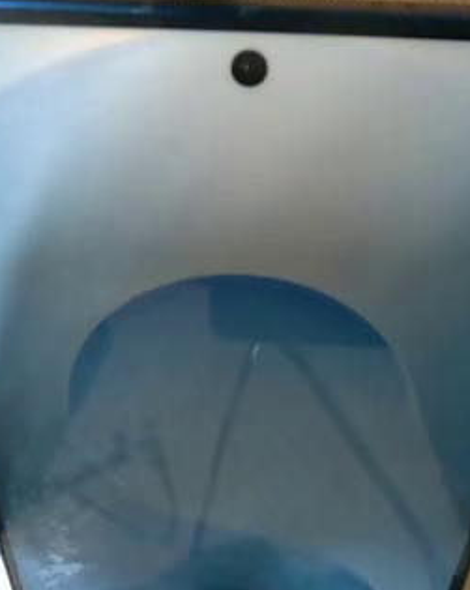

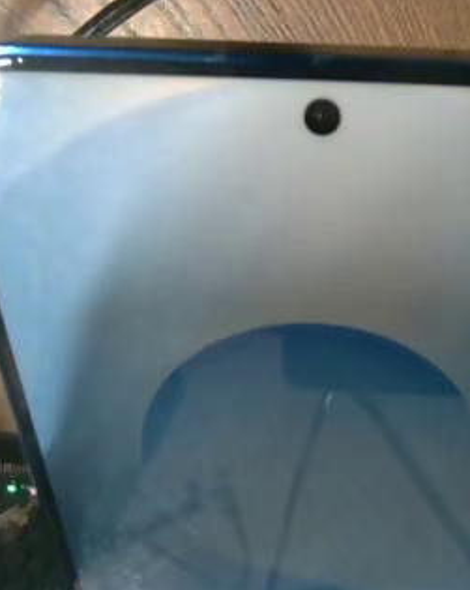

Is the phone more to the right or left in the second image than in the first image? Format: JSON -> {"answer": "right"}
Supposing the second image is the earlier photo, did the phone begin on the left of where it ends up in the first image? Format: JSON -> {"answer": "no"}
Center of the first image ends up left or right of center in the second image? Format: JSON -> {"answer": "right"}
